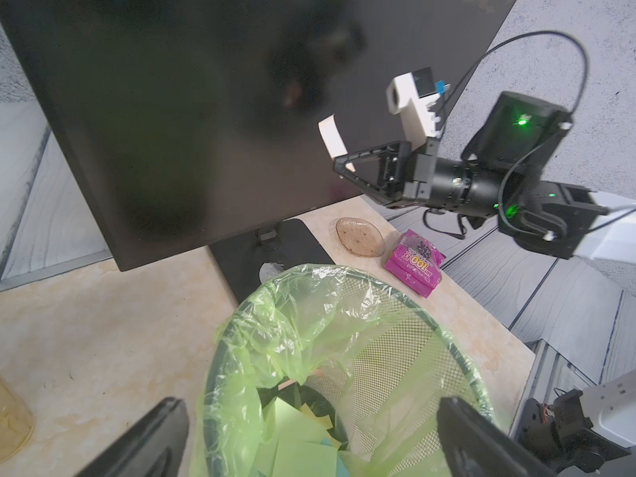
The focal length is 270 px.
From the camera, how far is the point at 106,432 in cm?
31.3

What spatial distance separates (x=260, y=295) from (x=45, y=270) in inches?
17.19

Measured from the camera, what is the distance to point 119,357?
0.37m

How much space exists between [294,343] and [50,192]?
0.40 metres

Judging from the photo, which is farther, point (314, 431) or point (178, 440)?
point (314, 431)

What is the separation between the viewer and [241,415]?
185mm

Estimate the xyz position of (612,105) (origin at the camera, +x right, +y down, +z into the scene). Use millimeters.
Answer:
(552, -236, 550)

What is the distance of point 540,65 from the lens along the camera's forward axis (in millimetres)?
589

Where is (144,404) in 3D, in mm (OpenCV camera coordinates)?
(-239, 214, 346)

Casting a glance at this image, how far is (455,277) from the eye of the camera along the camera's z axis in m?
0.82

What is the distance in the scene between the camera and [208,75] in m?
0.23

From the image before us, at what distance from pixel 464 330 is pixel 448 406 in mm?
655

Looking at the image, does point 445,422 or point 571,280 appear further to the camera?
point 571,280

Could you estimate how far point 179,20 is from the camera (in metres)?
0.19

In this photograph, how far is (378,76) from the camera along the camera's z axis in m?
0.34

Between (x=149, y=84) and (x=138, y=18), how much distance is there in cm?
4.0

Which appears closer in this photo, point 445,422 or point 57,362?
point 445,422

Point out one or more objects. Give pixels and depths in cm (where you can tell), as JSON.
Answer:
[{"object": "dish", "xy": [360, 237], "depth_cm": 72.7}, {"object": "small pale pink sticky note", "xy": [331, 137], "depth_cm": 35.1}, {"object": "mesh bin", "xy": [409, 301]}, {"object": "monitor", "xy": [160, 124], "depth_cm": 22.9}]
